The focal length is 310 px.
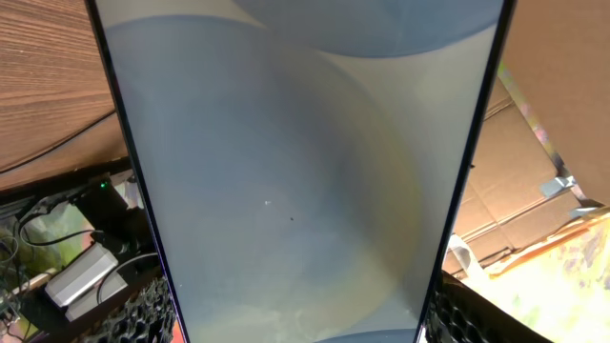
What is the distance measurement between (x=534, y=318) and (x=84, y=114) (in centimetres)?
131.6

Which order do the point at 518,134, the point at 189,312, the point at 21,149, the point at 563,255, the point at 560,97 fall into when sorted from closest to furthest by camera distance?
the point at 189,312
the point at 21,149
the point at 560,97
the point at 518,134
the point at 563,255

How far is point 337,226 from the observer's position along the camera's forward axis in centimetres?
7.9

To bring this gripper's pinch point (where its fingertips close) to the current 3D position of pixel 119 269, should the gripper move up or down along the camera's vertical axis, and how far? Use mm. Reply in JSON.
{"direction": "down", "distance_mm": 134}

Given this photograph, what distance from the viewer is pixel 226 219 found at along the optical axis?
0.078 metres

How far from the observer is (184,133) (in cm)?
6.8

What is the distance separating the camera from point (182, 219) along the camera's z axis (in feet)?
0.257

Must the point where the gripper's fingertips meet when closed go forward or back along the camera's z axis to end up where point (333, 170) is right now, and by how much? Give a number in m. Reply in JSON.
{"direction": "back", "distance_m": 0.023}

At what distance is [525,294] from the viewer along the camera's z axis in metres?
0.989

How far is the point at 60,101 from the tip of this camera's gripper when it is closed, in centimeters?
34.6

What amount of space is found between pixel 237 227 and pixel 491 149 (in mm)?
994

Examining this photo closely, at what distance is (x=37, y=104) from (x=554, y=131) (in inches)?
39.36

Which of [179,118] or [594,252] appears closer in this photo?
[179,118]

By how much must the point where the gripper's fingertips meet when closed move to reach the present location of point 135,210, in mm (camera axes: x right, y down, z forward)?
(-280, 29, 414)

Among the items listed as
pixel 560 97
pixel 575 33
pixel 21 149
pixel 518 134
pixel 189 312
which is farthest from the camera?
pixel 518 134

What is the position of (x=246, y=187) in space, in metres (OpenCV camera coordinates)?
(-0.014, 0.004, 0.074)

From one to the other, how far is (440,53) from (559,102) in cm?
80.9

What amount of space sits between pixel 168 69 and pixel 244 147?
2.2 cm

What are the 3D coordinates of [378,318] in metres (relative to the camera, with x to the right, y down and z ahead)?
(0.022, 0.044, 0.093)

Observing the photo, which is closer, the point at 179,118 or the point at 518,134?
the point at 179,118

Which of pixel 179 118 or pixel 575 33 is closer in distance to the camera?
pixel 179 118

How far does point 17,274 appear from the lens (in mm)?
1153

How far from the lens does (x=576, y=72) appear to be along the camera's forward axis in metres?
0.556

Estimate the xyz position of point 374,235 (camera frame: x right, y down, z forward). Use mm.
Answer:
(18, 17, 80)

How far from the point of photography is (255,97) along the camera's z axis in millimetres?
65

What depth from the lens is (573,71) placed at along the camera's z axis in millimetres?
559

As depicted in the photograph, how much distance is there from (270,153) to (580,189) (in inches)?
42.46
